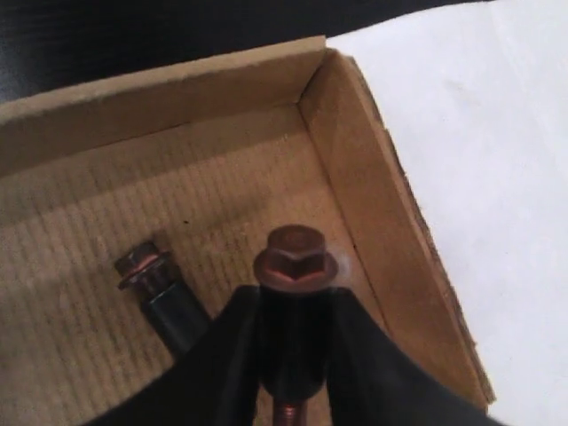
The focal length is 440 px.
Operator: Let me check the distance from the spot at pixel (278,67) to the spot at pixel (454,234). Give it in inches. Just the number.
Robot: 4.7
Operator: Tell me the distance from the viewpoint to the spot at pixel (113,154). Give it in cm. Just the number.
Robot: 16.2
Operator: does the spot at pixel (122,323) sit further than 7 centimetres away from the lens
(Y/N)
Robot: Y.
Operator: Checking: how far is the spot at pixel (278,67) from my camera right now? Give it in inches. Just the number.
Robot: 6.0
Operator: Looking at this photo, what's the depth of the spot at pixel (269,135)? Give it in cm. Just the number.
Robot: 18.4
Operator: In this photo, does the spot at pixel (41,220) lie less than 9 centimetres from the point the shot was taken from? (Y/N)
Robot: N.
